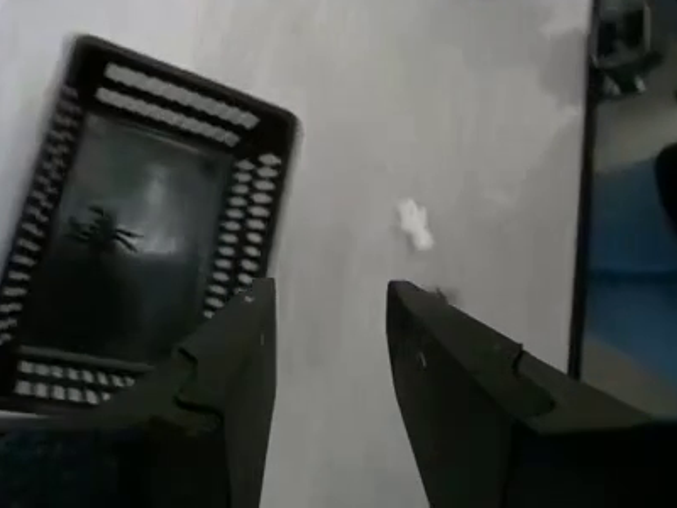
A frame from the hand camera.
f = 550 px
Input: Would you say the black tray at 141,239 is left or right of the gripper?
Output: Left
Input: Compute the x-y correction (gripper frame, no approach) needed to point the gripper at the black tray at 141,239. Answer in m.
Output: Left 0.086 metres / down 0.058 metres
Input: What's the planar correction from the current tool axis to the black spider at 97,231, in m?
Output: Left 0.106 metres / down 0.050 metres
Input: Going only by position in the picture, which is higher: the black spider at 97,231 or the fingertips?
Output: The black spider at 97,231
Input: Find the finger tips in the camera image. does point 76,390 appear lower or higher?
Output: Lower
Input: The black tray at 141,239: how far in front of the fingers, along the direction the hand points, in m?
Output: Around 0.169 metres
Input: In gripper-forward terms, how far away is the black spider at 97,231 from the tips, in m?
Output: Around 0.162 metres
